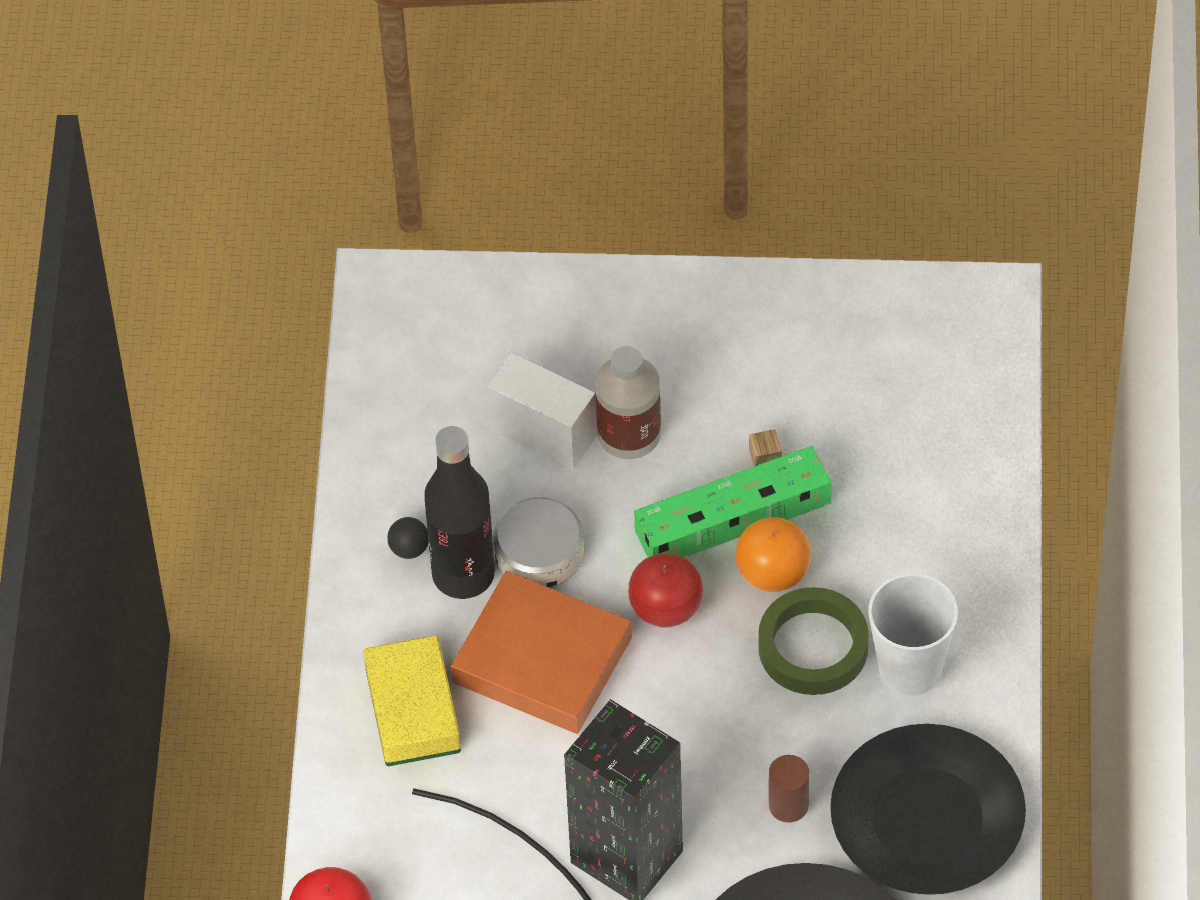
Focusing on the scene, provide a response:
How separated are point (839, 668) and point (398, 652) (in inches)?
16.20

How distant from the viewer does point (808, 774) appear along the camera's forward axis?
4.948 metres

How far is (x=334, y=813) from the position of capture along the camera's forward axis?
16.429 feet

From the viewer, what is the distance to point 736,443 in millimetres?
5217

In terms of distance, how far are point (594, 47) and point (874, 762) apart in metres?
1.657

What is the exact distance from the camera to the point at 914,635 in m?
5.077

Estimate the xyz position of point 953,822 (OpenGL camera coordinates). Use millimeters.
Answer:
(325, -342, -4982)

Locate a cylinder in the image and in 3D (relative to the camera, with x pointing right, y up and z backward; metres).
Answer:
(788,788), at (0.172, -0.309, -4.940)

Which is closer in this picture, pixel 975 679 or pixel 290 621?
pixel 975 679

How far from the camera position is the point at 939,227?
629.9cm

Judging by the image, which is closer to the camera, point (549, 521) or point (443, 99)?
point (549, 521)

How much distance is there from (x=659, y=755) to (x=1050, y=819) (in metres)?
1.165

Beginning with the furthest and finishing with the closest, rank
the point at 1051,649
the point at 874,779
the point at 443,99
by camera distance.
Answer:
the point at 443,99 > the point at 1051,649 > the point at 874,779

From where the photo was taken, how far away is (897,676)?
502.8cm

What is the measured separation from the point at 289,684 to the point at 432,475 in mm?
1013

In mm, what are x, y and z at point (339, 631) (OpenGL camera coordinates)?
(-246, -171, -5114)

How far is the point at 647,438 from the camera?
17.028 ft

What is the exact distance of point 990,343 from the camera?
5273 millimetres

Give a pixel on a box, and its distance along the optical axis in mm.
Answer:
[733,505], 5132 mm
